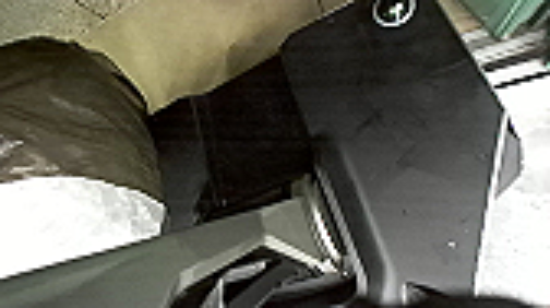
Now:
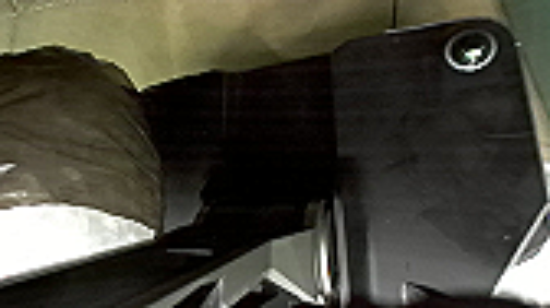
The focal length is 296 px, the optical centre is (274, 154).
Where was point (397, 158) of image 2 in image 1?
[363, 119]
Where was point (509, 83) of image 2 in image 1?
[435, 24]
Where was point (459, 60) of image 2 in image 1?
[388, 18]
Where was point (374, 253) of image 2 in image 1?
[370, 209]
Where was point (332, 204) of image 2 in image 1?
[316, 177]
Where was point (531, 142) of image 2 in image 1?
[472, 65]
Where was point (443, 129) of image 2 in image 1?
[394, 80]
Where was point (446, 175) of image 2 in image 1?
[410, 119]
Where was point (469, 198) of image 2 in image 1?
[437, 132]
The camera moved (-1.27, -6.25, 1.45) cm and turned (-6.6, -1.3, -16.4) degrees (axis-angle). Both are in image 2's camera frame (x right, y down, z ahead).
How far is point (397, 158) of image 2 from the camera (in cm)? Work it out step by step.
Same point in image 1: (363, 119)
Lens distortion: small
Corrected for the turn = (363, 119) rotated by (6.6, 1.3, 16.4) degrees = (383, 112)
Shift in y = 112 - 158 = -46 px
Pixels from centre = 112 - 154 = -42 px
Depth = (focal length · move down - pixels from centre · move ahead) / shift = (296 · (-6.25) - (-42) · 1.45) / (-46) = (-1850 - (-60.9)) / (-46) = -1789.1 / (-46) = 38.9 cm
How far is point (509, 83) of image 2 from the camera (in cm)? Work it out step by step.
Same point in image 1: (435, 24)
Lens distortion: small
Corrected for the turn = (435, 24) rotated by (6.6, 1.3, 16.4) degrees = (490, 36)
Shift in y = 36 - 83 = -47 px
Pixels from centre = 36 - 154 = -118 px
Depth = (focal length · move down - pixels from centre · move ahead) / shift = (296 · (-6.25) - (-118) · 1.45) / (-47) = (-1850 - (-171.1)) / (-47) = -1678.9 / (-47) = 35.7 cm
